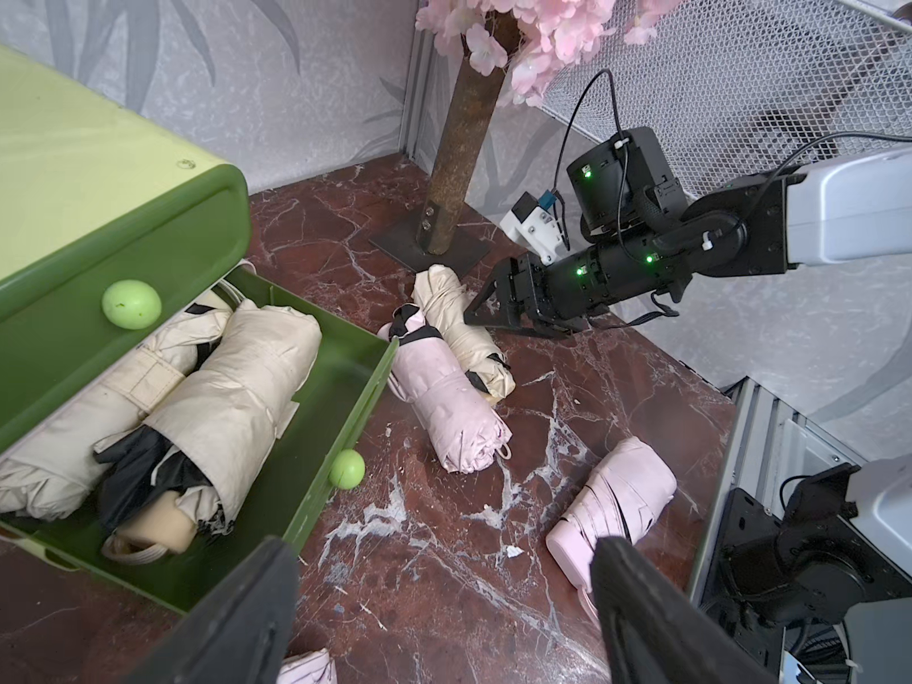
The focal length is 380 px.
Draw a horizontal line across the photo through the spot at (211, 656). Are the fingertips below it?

No.

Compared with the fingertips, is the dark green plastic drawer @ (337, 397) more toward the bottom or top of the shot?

Top.

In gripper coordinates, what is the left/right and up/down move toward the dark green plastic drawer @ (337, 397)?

Left 3.4 in; down 3.6 in.

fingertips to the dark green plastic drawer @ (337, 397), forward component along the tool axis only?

7.7 in.

